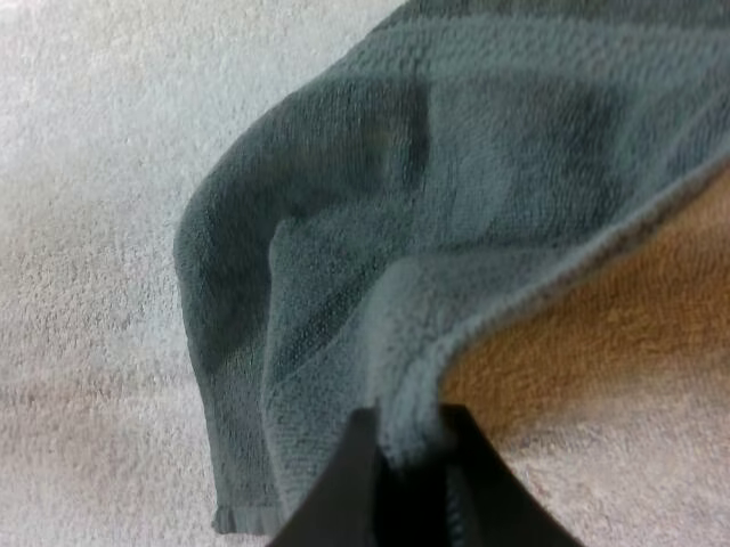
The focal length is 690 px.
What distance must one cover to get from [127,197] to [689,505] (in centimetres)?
32.6

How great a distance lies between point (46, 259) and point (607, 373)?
33.3 centimetres

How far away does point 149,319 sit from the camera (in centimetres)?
38.9

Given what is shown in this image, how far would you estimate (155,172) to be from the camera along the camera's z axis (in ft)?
1.30

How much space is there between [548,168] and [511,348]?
0.260ft

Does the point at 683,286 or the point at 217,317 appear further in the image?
the point at 217,317

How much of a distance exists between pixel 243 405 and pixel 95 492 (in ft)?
0.41

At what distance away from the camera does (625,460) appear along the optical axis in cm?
27.8

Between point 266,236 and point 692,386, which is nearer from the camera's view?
point 692,386

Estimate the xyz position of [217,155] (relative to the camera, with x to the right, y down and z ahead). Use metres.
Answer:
(-0.085, -0.070, 0.378)

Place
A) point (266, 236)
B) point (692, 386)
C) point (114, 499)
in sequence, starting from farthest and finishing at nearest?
1. point (114, 499)
2. point (266, 236)
3. point (692, 386)

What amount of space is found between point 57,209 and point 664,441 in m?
0.36

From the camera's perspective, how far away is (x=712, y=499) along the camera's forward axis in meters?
0.26

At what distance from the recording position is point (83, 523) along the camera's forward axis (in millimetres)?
398

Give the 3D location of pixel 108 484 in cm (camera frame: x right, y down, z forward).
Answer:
(-14.8, 11.3, 39.2)

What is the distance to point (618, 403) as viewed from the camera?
280 millimetres

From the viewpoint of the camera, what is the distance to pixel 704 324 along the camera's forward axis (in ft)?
0.89

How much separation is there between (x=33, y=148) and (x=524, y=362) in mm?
336

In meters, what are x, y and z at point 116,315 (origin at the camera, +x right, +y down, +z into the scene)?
(-0.147, 0.018, 0.400)

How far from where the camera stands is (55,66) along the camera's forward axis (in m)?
0.44

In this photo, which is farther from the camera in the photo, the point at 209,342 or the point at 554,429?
the point at 209,342

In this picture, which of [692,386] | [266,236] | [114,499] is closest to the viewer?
[692,386]

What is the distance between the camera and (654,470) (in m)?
0.27
